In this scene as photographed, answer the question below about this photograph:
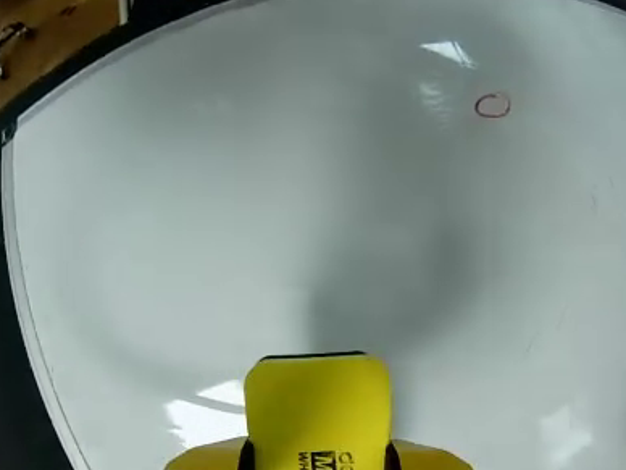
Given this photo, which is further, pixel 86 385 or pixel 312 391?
pixel 86 385

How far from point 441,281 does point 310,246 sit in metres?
0.080

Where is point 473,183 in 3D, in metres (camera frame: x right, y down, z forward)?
(0.102, -0.037, 0.202)

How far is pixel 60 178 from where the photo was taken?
0.666 ft

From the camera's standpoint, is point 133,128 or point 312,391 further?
point 133,128

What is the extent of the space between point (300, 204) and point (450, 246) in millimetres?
93

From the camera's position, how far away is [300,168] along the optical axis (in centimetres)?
20.2

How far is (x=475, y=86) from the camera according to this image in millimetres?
216

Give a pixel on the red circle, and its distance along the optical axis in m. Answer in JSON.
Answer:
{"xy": [492, 107], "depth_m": 0.213}

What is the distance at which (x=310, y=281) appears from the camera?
0.190 m

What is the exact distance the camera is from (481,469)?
0.169 metres

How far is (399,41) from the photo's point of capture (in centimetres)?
22.2

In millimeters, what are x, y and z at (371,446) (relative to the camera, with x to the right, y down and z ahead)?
(18, 62, 86)

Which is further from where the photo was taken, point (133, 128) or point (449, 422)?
point (133, 128)

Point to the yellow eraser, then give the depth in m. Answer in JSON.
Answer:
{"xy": [317, 467], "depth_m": 0.084}

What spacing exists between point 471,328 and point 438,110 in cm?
14.5

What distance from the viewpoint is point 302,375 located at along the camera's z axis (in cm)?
9.4

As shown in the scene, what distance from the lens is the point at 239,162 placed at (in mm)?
203

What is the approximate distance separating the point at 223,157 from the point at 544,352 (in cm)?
24.8
